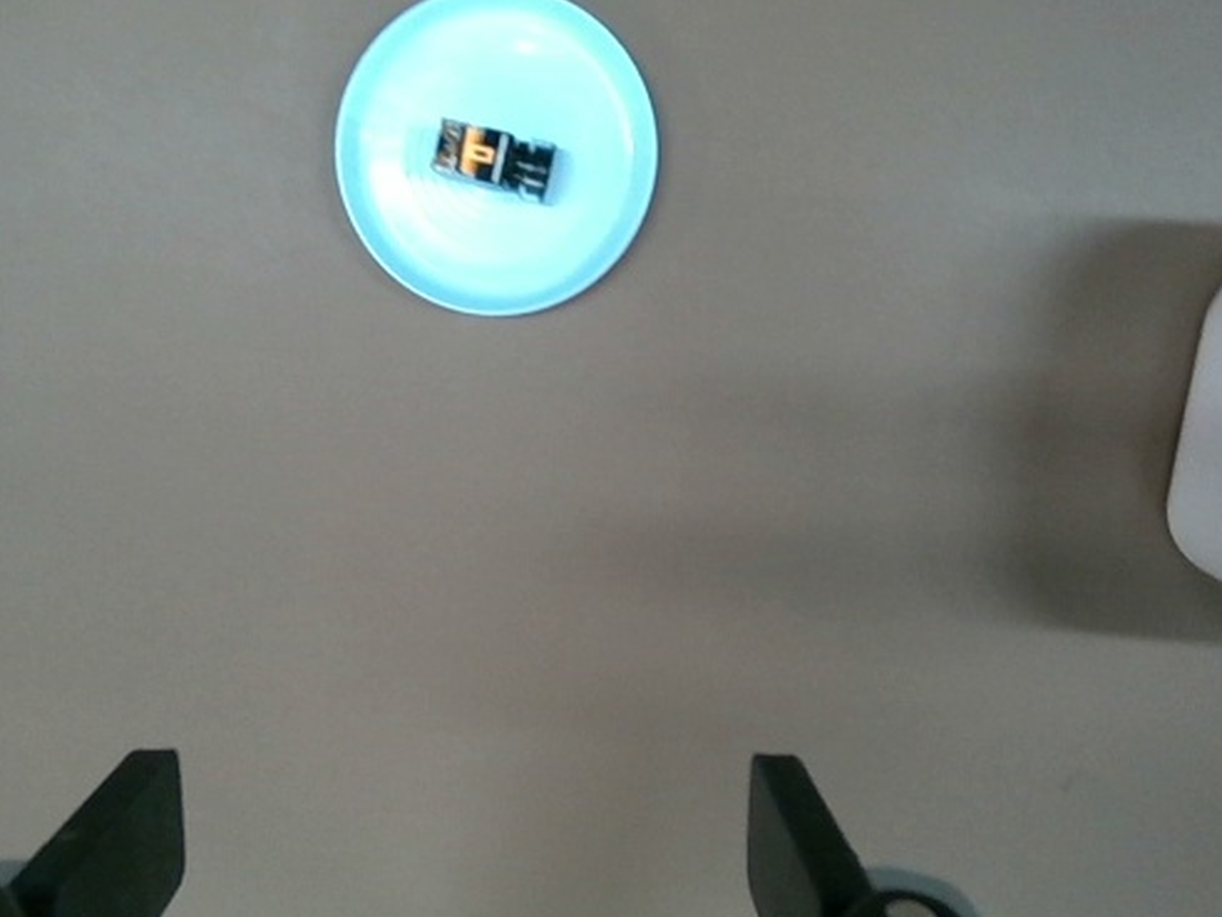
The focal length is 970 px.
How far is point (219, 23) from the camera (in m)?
0.56
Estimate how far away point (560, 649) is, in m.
0.62
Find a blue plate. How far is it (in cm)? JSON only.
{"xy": [510, 58], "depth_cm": 55.7}
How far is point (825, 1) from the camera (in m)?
0.55
